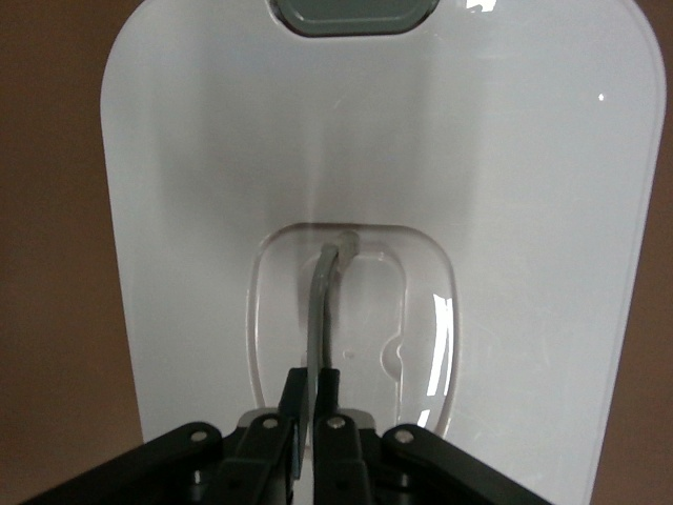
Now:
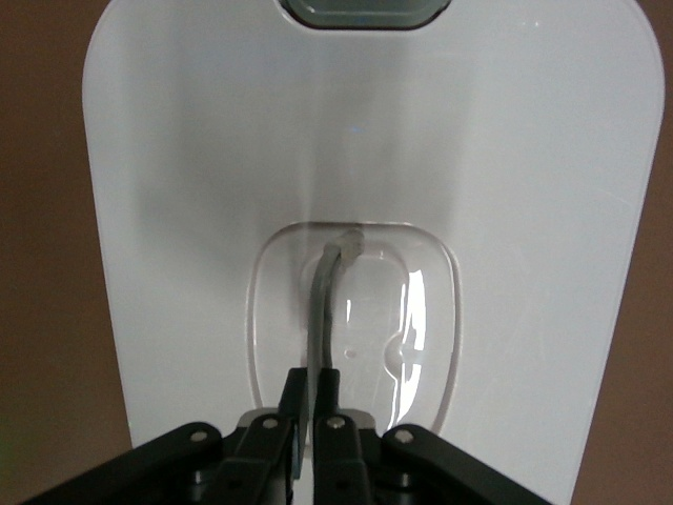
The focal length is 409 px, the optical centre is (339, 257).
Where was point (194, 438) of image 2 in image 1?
on the gripper
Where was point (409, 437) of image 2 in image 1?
on the gripper
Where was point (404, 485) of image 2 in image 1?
on the gripper
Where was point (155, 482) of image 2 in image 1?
on the gripper
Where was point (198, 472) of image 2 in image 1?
on the gripper
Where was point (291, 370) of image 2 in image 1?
on the gripper
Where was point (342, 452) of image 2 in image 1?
on the gripper
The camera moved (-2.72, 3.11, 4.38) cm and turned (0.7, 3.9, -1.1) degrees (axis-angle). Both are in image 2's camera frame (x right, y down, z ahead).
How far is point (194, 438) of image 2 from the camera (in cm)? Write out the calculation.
Match in image 1: it moves with the camera, so can't triangulate
Estimated depth: about 10.9 cm
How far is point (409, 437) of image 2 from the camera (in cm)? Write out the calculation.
Match in image 1: it moves with the camera, so can't triangulate
Estimated depth: about 10.9 cm
